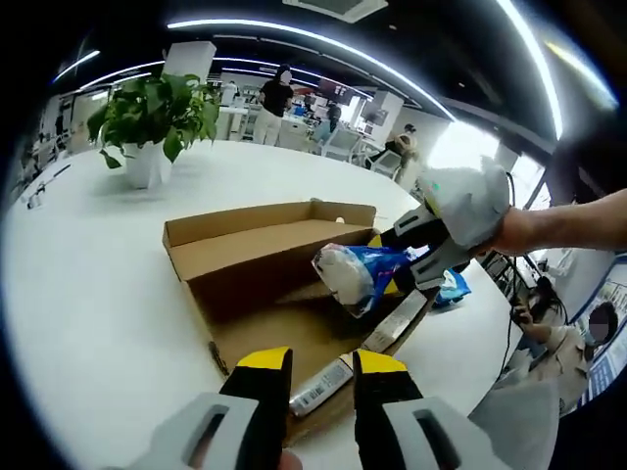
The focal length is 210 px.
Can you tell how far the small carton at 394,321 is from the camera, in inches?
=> 8.9 inches
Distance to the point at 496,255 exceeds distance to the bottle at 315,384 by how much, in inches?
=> 26.5 inches
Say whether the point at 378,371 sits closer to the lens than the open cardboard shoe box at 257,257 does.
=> Yes
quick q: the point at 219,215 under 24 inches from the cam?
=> Yes
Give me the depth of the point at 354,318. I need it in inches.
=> 11.5 inches
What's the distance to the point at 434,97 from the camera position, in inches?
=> 123.1 inches
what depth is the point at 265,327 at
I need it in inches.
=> 9.3 inches
